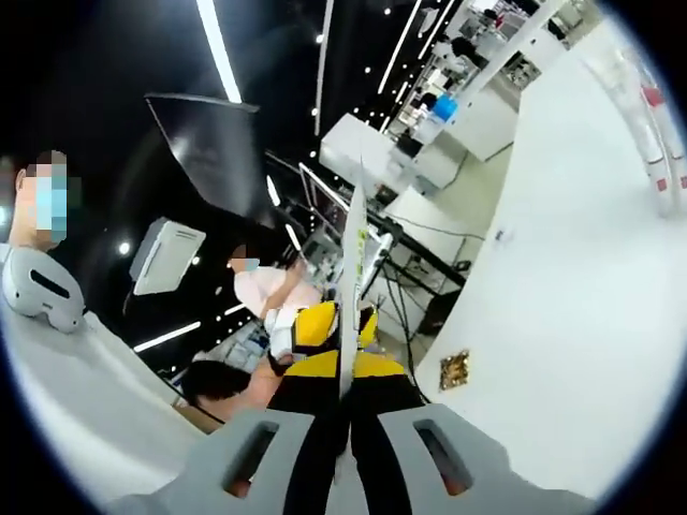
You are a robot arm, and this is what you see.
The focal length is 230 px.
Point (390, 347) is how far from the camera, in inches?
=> 79.3 inches
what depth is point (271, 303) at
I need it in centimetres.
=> 118.1 centimetres
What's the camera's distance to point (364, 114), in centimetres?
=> 482.0 centimetres
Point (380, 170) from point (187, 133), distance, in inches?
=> 172.1 inches
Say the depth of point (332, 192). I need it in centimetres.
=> 45.4 centimetres
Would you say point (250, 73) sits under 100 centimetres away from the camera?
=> No
